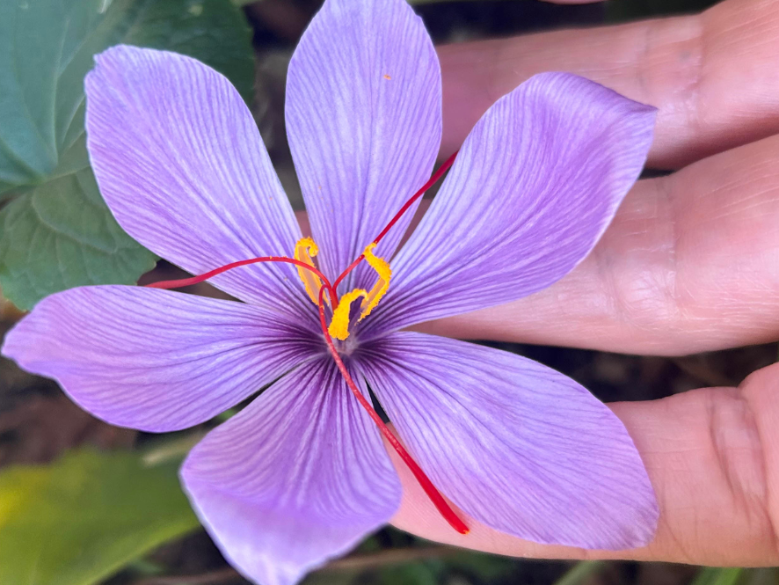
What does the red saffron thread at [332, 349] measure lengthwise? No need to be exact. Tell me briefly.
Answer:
Looks like 3cm.
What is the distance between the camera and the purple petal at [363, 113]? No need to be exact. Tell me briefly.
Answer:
Estimated at 11cm.
